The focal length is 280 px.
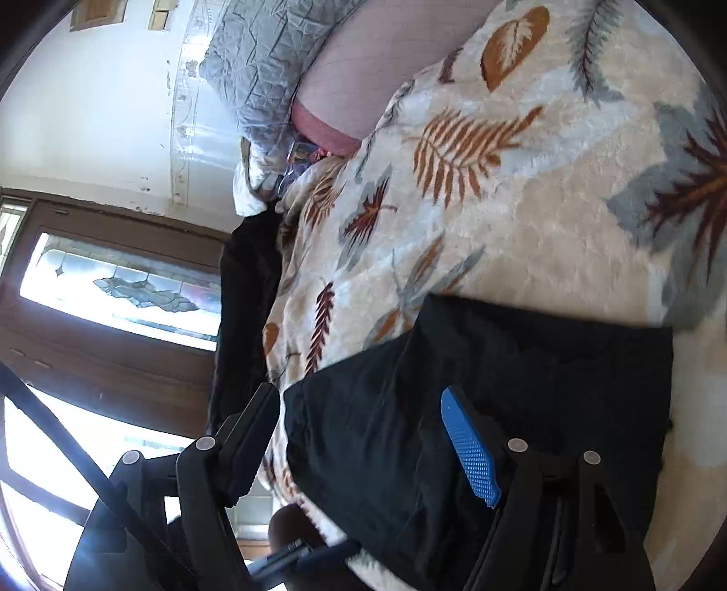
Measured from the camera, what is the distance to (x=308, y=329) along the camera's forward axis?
454 millimetres

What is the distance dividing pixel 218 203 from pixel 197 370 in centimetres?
80.7

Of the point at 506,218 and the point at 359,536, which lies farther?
the point at 359,536

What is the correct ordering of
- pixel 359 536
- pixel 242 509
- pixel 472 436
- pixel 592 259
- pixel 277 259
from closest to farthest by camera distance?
pixel 472 436 < pixel 592 259 < pixel 359 536 < pixel 277 259 < pixel 242 509

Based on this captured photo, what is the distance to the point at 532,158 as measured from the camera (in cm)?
15.1

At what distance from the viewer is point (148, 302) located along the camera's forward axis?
1.01 m

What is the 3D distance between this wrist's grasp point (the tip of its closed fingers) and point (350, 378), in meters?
0.15

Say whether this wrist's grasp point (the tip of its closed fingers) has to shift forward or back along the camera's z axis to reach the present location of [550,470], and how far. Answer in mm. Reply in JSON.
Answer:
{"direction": "back", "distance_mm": 70}

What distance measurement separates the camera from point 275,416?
100 mm

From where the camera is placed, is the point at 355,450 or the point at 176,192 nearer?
the point at 355,450

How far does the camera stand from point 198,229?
47.35 inches

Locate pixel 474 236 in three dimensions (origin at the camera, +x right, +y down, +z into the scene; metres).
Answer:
(0.090, -0.060, 0.199)

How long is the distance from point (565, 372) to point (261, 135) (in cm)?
69.9

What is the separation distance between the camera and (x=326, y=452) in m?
0.27

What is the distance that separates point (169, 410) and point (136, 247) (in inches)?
30.76

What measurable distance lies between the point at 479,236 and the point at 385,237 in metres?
0.14

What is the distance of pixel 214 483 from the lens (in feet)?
0.19

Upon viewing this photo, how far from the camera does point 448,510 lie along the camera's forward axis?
0.14 m

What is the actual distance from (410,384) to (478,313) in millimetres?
83

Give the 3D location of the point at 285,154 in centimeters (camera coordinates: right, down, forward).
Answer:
(-18.3, -39.5, 59.6)

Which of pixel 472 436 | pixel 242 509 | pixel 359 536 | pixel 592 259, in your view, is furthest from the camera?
pixel 242 509

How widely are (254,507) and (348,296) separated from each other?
127.8 cm

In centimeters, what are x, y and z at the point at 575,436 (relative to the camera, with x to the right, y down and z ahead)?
(10.8, 6.1, 9.8)

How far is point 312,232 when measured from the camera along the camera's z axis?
0.56 meters

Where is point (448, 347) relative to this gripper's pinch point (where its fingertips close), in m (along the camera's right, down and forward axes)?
(0.061, -0.013, 0.056)

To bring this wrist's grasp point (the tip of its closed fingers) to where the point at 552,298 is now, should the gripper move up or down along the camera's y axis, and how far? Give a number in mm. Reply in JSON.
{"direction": "up", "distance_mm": 45}
